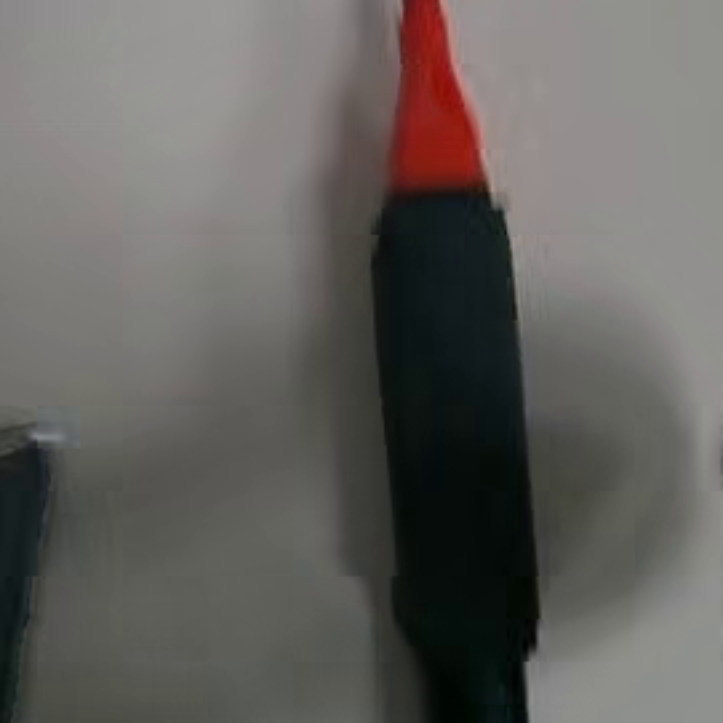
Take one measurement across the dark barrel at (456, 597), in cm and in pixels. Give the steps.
Actual size ~ 1.4 cm
Opposite edges: (393, 602), (534, 593)
Size in pixels = sqrt((534 - 393)**2 + (602 - 593)**2) = 141 px
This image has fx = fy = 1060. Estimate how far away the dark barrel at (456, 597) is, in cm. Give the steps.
Distance = focal length * actual size / size in pixels = 1060 * 1.4 / 141 = 10.5 cm
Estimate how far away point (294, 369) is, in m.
0.115
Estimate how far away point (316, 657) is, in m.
0.111
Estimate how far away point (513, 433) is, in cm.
10.6
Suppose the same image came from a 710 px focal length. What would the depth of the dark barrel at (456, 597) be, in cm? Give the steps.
Distance = focal length * actual size / size in pixels = 710 * 1.4 / 141 = 7.0 cm
